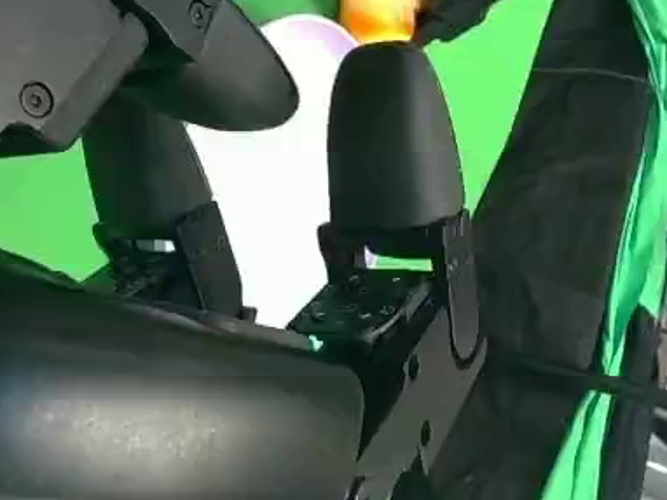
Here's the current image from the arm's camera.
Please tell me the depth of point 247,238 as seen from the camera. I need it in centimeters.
Estimated at 35.5 cm.
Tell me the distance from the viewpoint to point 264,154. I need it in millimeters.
Somewhere near 359 mm.
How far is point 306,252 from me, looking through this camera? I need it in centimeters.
I'd say 39.9 cm.
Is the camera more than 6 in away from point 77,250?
yes
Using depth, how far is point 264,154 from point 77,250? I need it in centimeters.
That's roughly 11.7 cm.
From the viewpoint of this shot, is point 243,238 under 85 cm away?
yes
